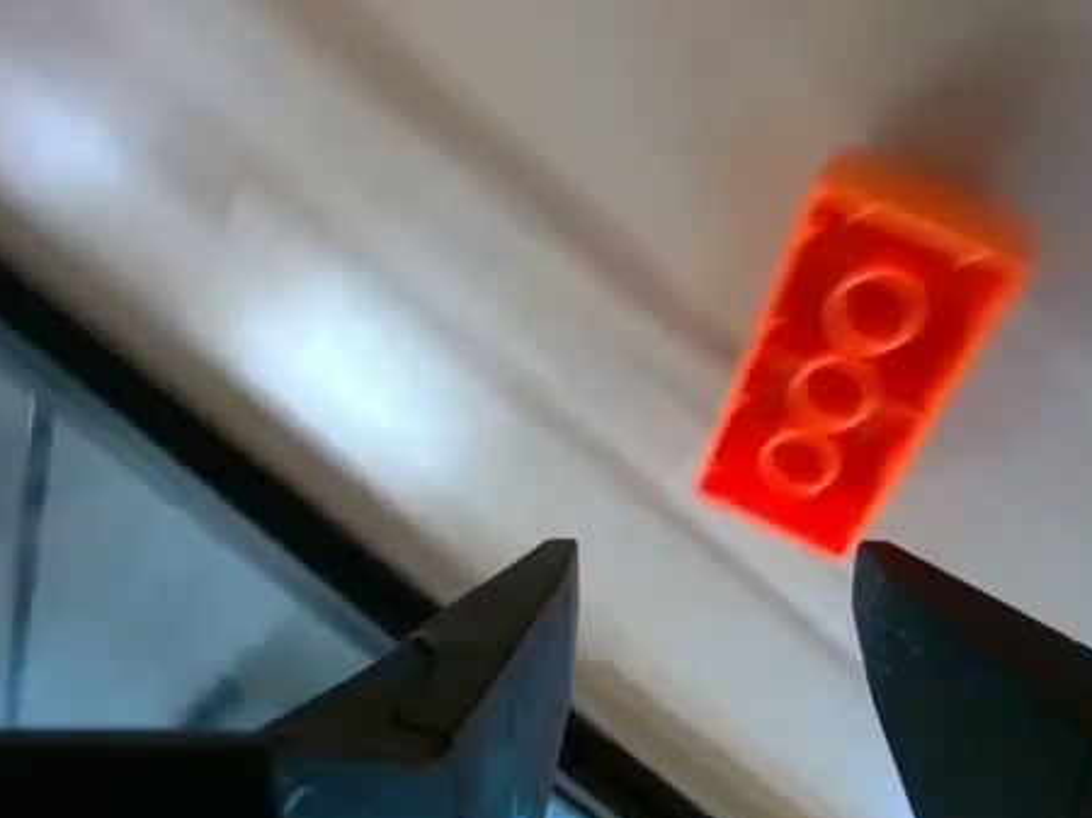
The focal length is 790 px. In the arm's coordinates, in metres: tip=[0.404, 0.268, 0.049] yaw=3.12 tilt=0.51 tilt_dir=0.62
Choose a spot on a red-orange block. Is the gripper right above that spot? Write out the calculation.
Red-orange block: at (903, 268)
Where the gripper would land: (795, 453)
Error right in the image: about 0.012 m
Error up in the image: about 0.034 m
Image right, in the arm's axes = (cos(yaw), sin(yaw)) = (cos(3.12), sin(3.12)) = (-1.000, 0.022)
Image up, in the arm's axes = (-sin(yaw), cos(yaw)) = (-0.022, -1.000)
Move = error right * image right + error up * image up = 0.012 * (-1.000, 0.022) + 0.034 * (-0.022, -1.000) = (-0.013, -0.034) m
Target = tip + move = (0.404, 0.268) + (-0.013, -0.034) = (0.391, 0.234) m
Distance to move = sqrt((-0.013)^2 + (-0.034)^2) = 0.036 m
Lined up (within 0.02 m)? 0.036 >= 0.02, so no
